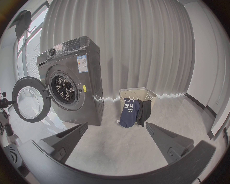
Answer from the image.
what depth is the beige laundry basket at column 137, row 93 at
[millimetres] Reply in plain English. The beige laundry basket at column 137, row 93 is at a depth of 787 mm.
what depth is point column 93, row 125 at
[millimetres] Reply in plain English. Point column 93, row 125 is at a depth of 660 mm.
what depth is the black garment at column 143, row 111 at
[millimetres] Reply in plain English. The black garment at column 143, row 111 is at a depth of 521 mm.
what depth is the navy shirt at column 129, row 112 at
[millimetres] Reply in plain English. The navy shirt at column 129, row 112 is at a depth of 496 mm.
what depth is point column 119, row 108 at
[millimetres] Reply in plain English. Point column 119, row 108 is at a depth of 947 mm.
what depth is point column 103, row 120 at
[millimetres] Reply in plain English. Point column 103, row 120 is at a depth of 741 mm.
